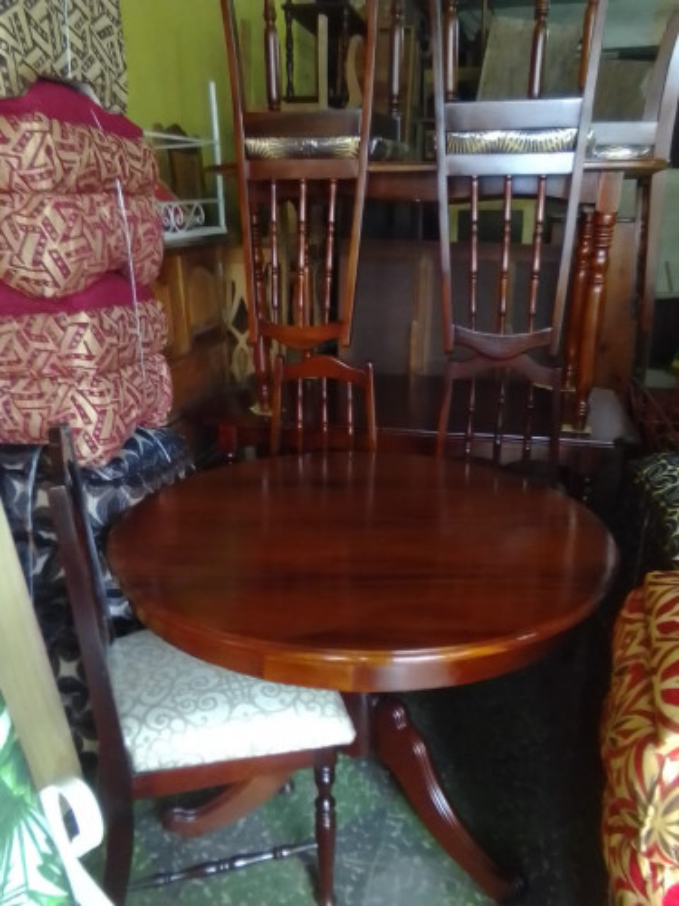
Operator: Length of the straight line joining the cream patterned seat cushion seen at 212,709 and the round wooden dining table seen at 368,587 in cm? Roughly is fine. Return JSON.
Robot: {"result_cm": 38}
Operator: What's the 3D distance the spot at pixel 308,138 to the curved table leg seen at 431,796 in cm? Roughly is fine. Return JSON.
Robot: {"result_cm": 165}
Operator: How far into the scene is the spot at pixel 364,767, counting from the camera in cm? Roughly is fine. Return JSON.
Robot: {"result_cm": 255}
Operator: does the camera sit more than 100 cm from the cream patterned seat cushion
Return JSON.
Robot: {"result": true}
Operator: Let me check the distance from the spot at pixel 462,140 to the spot at pixel 364,767. In cm, please. Roughly is fine. Return JSON.
Robot: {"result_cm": 157}
Operator: Tell me the distance between the camera and the round wooden dining table. In cm, please. Roughly is fine. Return JSON.
Robot: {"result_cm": 192}
Operator: I'm trying to tell which is farther from the camera, the spot at pixel 462,140 or the curved table leg seen at 431,796. Return JSON.
Robot: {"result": "spot at pixel 462,140"}
